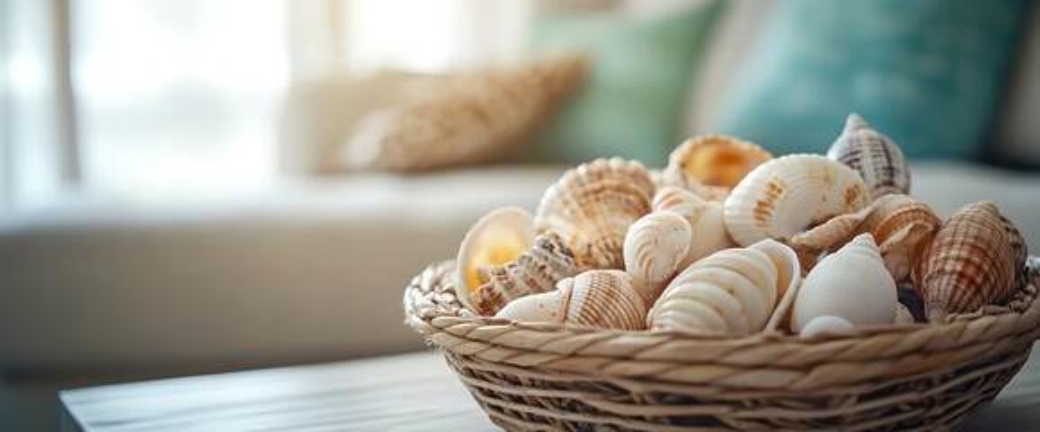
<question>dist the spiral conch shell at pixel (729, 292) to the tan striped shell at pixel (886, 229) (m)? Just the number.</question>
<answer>0.108</answer>
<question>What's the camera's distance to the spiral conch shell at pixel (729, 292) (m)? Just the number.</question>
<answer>0.805</answer>
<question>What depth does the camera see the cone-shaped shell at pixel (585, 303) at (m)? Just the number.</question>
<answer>0.845</answer>
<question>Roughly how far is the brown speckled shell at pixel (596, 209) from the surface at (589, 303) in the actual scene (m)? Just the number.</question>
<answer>0.094</answer>
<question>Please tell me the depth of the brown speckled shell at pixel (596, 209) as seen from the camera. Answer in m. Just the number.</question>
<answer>0.928</answer>
